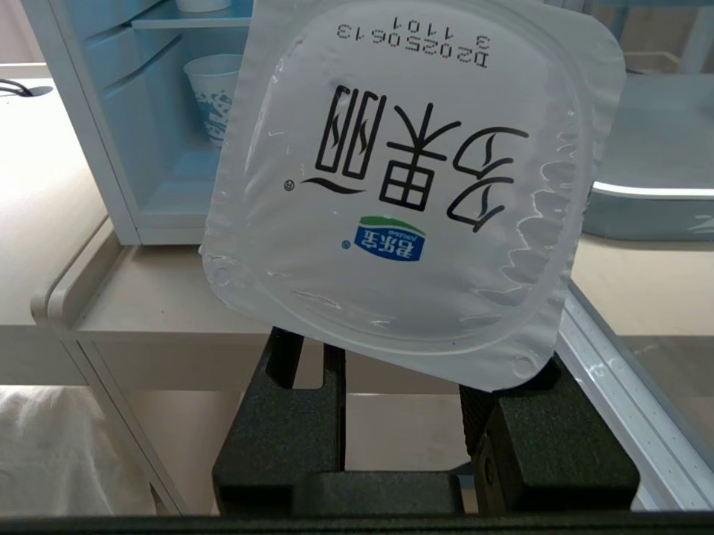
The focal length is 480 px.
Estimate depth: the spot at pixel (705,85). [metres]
It's 0.747 m away.
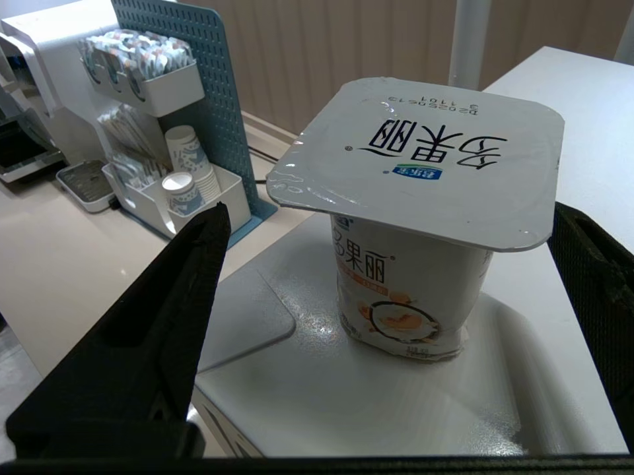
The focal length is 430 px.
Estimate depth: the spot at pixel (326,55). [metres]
It's 0.886 m away.
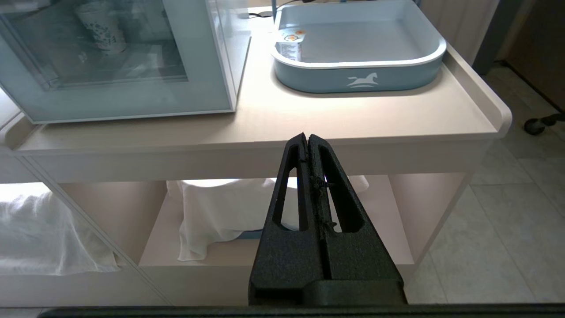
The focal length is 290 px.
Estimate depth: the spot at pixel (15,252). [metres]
It's 0.922 m away.
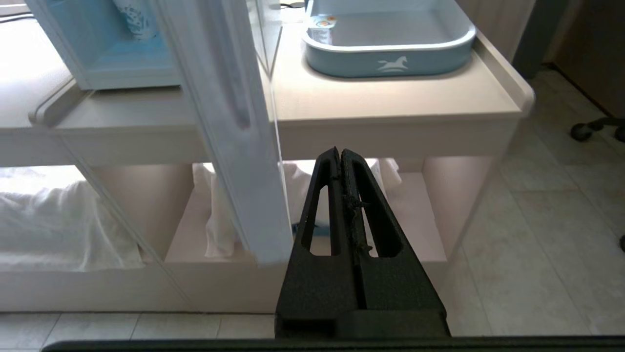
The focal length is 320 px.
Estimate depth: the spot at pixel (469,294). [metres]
It's 1.239 m away.
